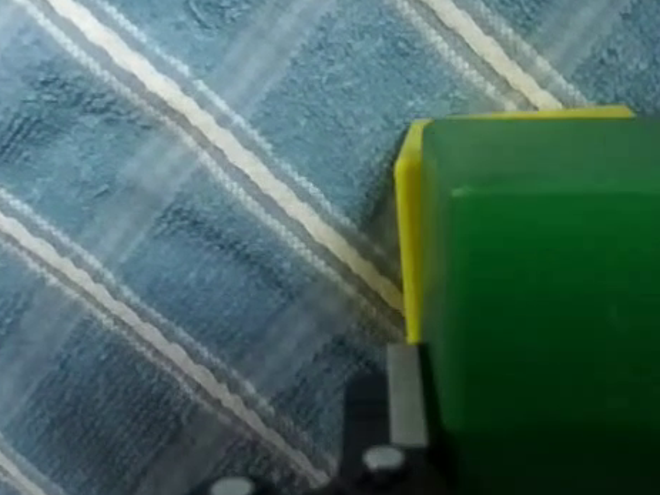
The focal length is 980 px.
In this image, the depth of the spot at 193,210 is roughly 237 millimeters.
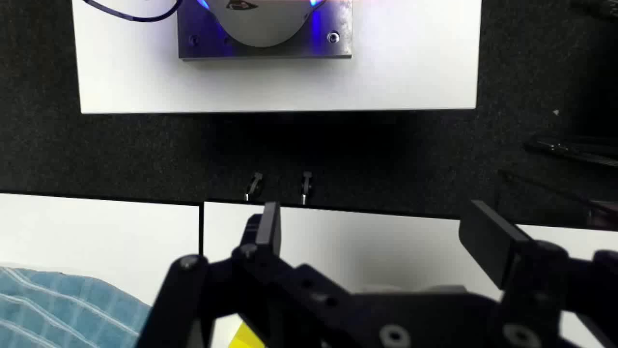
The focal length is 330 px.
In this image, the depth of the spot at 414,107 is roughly 482 millimeters.
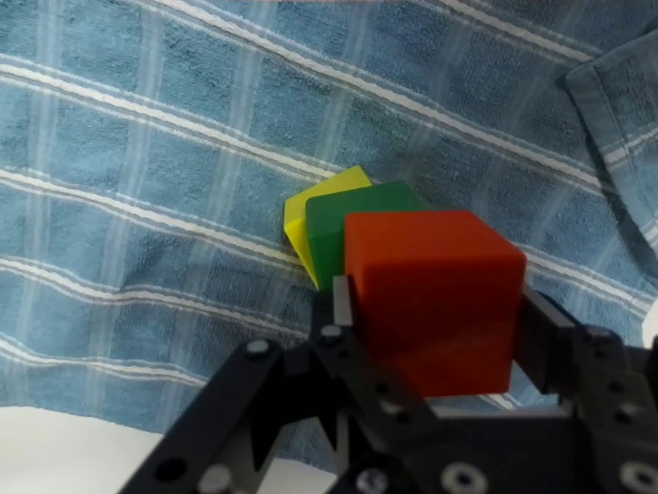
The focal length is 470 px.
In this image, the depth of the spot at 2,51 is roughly 240 millimeters.
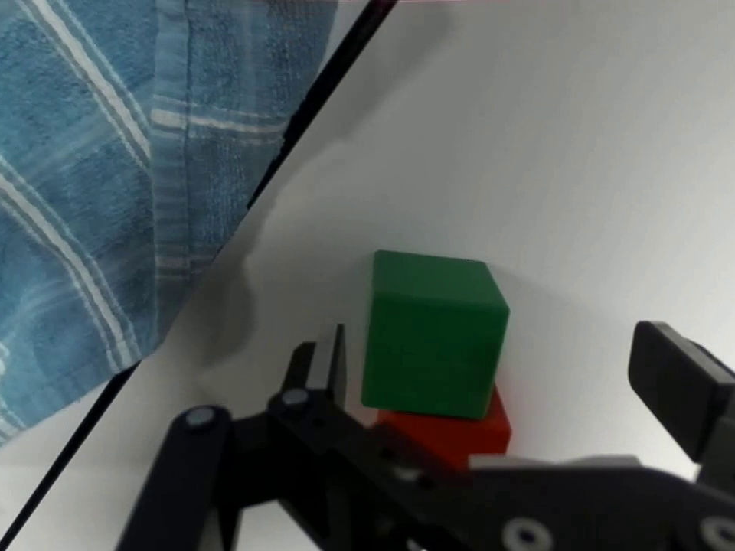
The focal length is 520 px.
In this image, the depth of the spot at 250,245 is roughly 232 millimeters.
